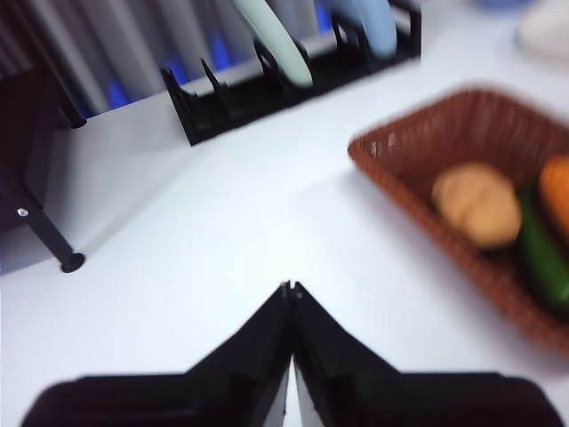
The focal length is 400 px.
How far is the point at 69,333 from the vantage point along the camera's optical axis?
406mm

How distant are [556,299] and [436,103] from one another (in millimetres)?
244

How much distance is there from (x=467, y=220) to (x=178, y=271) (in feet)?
0.969

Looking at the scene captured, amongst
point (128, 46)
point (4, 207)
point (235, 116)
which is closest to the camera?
point (4, 207)

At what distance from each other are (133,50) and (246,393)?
2.552 feet

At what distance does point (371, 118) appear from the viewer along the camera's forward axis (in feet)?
1.941

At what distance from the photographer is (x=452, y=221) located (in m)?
0.359

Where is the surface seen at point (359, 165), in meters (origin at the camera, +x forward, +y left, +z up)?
(0.422, -0.072, 0.051)

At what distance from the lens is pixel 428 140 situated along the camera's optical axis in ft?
1.547

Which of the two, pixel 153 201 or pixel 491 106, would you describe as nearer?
pixel 491 106

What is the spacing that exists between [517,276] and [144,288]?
365 mm

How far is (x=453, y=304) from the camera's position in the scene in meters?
0.359

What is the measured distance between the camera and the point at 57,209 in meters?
0.562

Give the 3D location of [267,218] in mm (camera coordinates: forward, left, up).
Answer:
(478, 29, -5)

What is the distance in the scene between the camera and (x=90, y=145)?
680 mm

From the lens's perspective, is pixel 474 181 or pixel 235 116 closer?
pixel 474 181

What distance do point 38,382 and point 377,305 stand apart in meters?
0.319

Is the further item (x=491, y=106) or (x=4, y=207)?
(x=491, y=106)

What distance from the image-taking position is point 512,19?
0.737 m

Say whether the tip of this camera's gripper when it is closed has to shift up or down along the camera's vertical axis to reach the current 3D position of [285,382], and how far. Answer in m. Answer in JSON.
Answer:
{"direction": "down", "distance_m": 0.022}

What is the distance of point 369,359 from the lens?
0.083 metres

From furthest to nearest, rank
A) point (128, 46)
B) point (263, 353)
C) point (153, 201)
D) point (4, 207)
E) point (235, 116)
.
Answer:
1. point (128, 46)
2. point (235, 116)
3. point (153, 201)
4. point (4, 207)
5. point (263, 353)

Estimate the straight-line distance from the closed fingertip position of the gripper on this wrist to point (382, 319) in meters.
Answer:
0.250

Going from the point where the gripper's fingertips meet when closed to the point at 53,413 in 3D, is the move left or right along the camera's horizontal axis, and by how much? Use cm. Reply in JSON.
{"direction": "left", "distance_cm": 3.0}

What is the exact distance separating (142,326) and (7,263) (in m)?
0.232

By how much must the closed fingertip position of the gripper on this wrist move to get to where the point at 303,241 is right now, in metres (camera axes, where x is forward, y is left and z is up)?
(0.310, -0.014, -0.003)

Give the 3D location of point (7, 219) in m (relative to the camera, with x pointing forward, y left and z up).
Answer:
(0.400, 0.280, -0.005)
